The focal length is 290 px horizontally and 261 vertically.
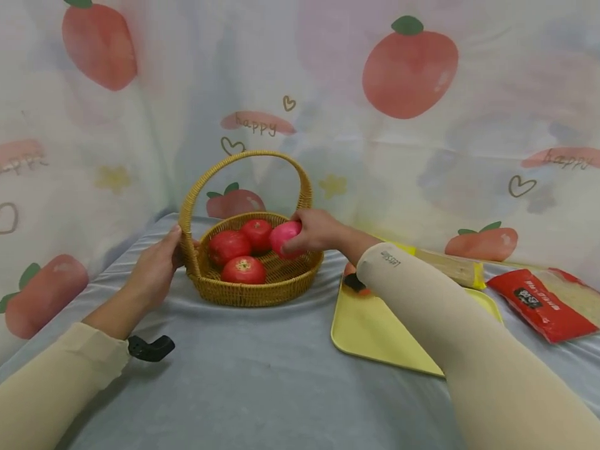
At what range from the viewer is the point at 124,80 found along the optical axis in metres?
0.58

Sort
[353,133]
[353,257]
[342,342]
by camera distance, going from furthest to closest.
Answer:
[353,133] → [342,342] → [353,257]

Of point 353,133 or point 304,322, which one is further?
point 353,133

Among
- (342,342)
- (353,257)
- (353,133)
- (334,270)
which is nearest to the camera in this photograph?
(353,257)

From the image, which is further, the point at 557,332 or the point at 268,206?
the point at 268,206

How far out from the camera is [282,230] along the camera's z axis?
536mm

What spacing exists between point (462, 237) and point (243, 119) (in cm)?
57.0

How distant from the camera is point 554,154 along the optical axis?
535 millimetres

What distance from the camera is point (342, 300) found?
1.851 feet

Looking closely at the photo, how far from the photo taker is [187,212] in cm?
42.3

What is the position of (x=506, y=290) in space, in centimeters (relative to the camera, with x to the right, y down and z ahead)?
(41.7, 14.7, 58.2)

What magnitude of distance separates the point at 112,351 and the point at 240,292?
198 mm

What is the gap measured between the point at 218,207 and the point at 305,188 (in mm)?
273

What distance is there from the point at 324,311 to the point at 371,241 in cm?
19.3

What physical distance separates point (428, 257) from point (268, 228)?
0.36 metres

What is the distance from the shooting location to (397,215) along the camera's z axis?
2.196 ft

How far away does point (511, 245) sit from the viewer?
2.227 feet

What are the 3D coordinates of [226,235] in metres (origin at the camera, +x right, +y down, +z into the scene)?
(-0.146, 0.024, 0.580)

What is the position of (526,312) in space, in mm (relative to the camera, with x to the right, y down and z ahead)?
(420, 181, 534)

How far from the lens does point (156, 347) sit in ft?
1.30

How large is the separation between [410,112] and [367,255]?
13.06 inches

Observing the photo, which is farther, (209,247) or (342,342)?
(209,247)

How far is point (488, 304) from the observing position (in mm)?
572
